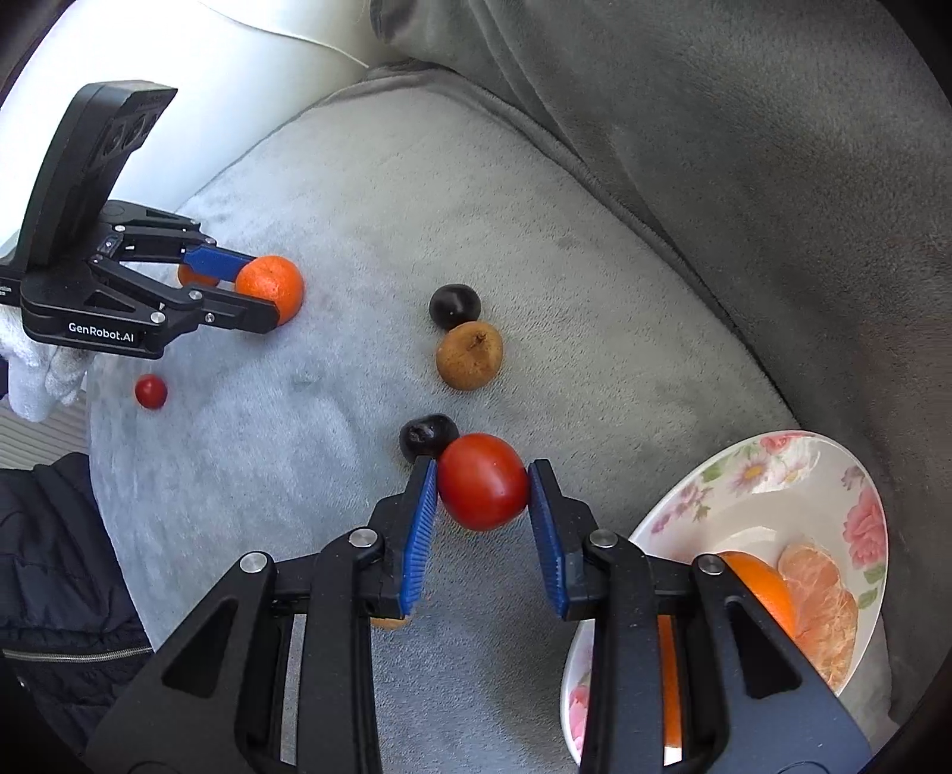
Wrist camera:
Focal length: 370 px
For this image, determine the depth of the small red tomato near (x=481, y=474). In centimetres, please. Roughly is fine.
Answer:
11 centimetres.
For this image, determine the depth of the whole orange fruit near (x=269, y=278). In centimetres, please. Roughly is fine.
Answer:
17 centimetres.
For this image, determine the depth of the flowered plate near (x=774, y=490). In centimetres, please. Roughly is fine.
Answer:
11 centimetres.
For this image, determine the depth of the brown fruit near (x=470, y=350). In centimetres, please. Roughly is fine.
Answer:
14 centimetres.
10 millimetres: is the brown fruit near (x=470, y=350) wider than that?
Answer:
yes
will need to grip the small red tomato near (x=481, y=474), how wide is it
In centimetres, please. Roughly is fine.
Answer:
3 centimetres
